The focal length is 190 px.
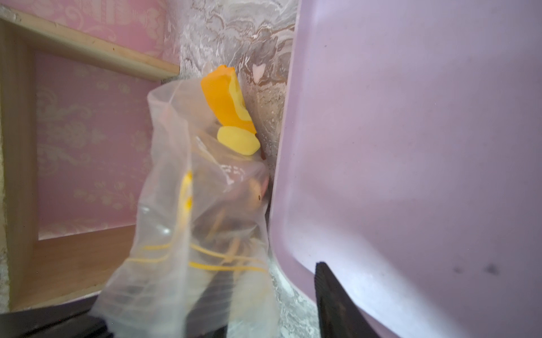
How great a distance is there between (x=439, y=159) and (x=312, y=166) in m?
0.070

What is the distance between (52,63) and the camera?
381 mm

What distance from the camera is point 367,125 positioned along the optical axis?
0.113 metres

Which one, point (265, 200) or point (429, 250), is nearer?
point (429, 250)

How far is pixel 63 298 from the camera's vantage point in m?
0.315

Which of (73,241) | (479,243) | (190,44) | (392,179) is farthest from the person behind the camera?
(73,241)

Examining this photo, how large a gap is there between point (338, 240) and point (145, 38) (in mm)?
593

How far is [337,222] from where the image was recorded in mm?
125

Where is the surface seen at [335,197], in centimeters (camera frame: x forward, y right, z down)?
(12.7, 4.3, 2.0)

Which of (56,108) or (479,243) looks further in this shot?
(56,108)

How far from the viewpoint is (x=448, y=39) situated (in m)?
0.087

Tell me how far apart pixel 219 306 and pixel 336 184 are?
0.091m

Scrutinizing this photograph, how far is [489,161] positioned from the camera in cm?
7.8

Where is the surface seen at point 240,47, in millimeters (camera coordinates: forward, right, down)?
(215, -35, -125)

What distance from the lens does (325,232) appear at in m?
0.132

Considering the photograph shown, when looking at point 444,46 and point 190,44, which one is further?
point 190,44

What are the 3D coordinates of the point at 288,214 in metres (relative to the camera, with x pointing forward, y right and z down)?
(0.156, 0.014, 0.038)

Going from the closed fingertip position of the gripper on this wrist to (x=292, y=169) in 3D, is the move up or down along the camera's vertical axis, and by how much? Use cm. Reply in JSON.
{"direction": "up", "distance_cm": 4.8}

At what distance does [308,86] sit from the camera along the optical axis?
0.469 ft

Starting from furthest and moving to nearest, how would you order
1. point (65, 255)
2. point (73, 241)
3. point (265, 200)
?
1. point (73, 241)
2. point (65, 255)
3. point (265, 200)

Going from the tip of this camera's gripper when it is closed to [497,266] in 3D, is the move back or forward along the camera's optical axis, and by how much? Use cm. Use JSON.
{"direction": "back", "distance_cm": 1.9}

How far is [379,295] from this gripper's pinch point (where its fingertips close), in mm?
64

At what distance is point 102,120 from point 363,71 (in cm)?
56.8

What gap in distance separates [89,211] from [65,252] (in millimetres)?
100

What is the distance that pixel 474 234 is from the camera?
0.081 metres

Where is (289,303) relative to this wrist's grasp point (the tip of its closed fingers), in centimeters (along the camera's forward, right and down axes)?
(6.3, 1.4, 5.6)

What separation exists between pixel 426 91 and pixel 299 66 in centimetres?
8.4
